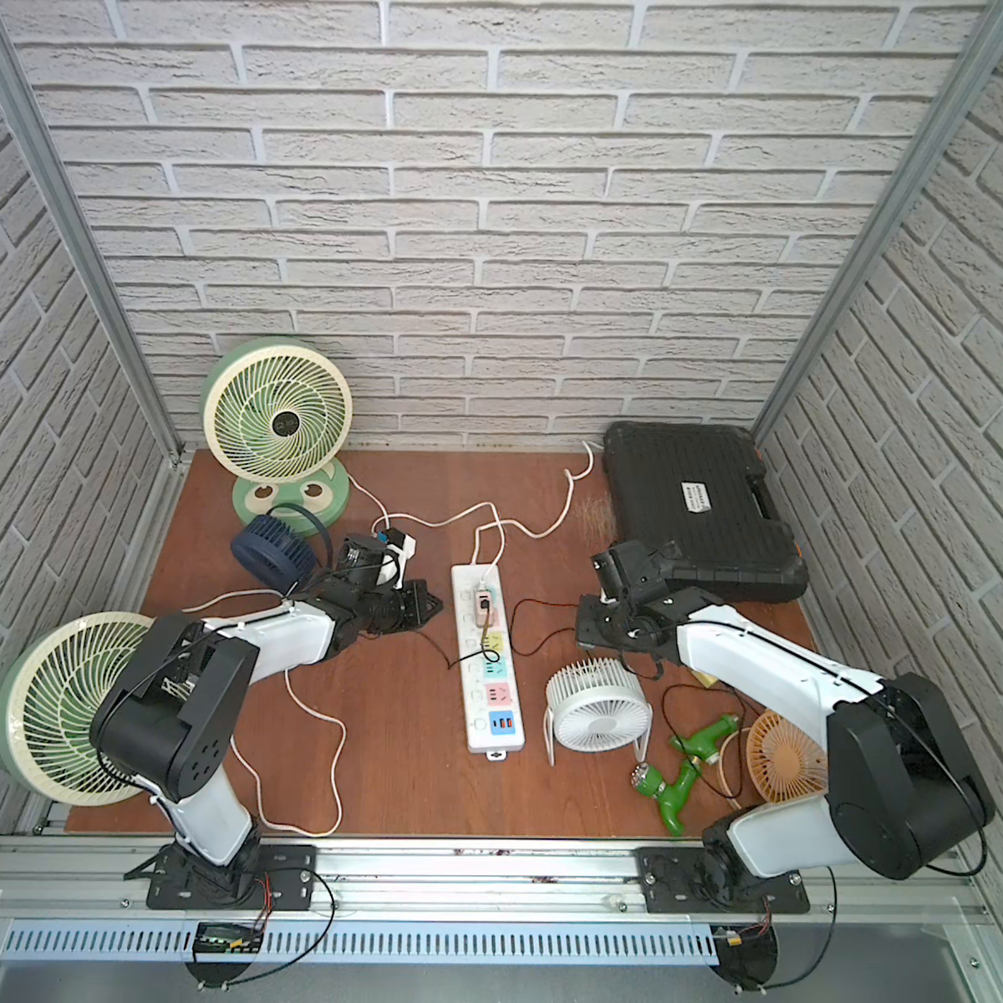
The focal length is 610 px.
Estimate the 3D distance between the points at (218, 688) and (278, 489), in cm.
66.8
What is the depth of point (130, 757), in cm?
46.9
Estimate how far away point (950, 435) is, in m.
0.78
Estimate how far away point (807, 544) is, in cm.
108.4
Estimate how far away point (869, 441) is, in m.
0.93
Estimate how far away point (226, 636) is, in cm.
52.4
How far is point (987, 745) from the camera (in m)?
0.73
